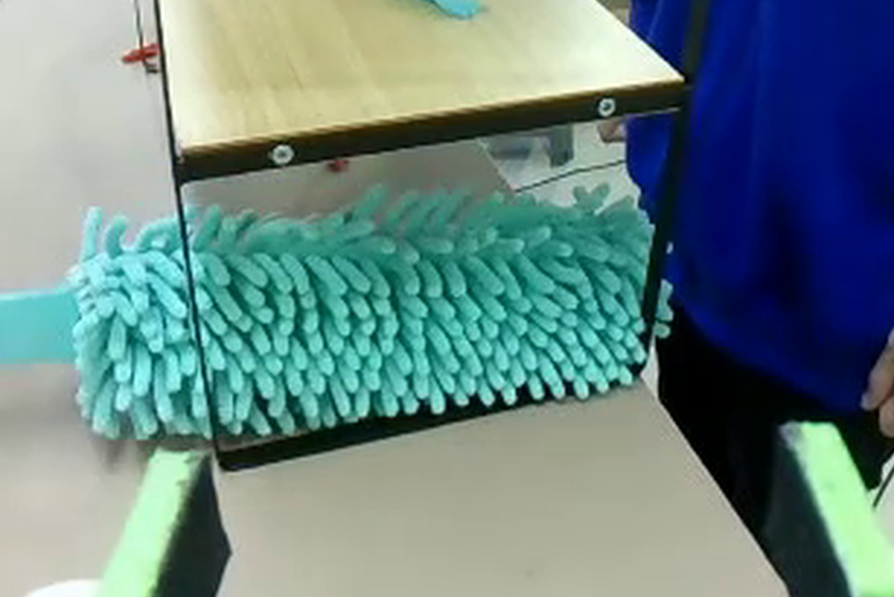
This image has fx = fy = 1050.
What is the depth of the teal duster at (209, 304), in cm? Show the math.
True span: about 9.8 cm
Edges: (202, 213), (220, 434)
Span in pixels = sqrt((220 - 202)^2 + (434 - 213)^2) = 222 px
Depth = focal length * true span / span in pixels = 1050 * 9.8 / 222 = 46.4 cm
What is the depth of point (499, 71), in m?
0.415
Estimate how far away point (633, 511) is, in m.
0.428
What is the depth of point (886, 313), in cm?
54.6
